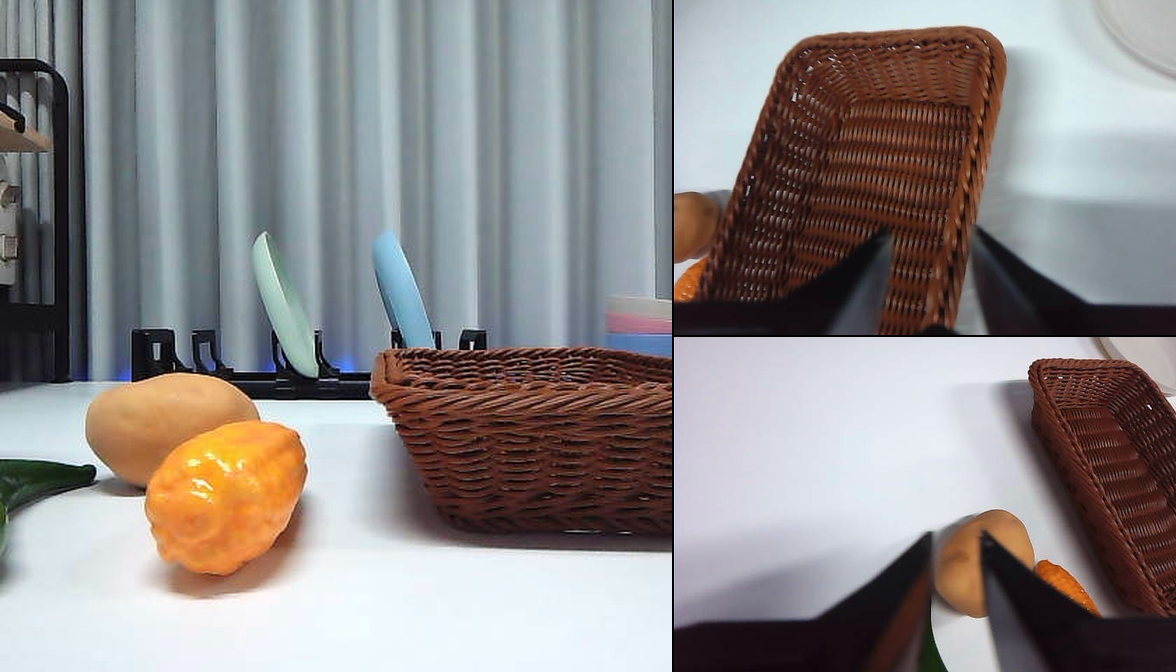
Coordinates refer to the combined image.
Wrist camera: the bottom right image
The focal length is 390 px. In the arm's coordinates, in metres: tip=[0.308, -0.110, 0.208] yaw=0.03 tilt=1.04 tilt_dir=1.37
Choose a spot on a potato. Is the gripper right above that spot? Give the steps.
Potato: pixel (970, 555)
Where the gripper would land: (861, 654)
Offset right in the image ≈ 0.060 m
Offset up in the image ≈ 0.058 m
Image right, in the arm's axes = (cos(yaw), sin(yaw)) = (cos(0.03), sin(0.03)) = (1.000, 0.030)
Image up, in the arm's axes = (-sin(yaw), cos(yaw)) = (-0.030, 1.000)
Move = offset right * image right + offset up * image up = 0.060 * (1.000, 0.030) + 0.058 * (-0.030, 1.000) = (0.058, 0.060) m
New position = tip + move = (0.308, -0.110) + (0.058, 0.060) = (0.366, -0.050) m
Distance to move = sqrt(0.058^2 + 0.060^2) = 0.083 m
Lined up (within 0.02 m)? 0.083 >= 0.02, so no
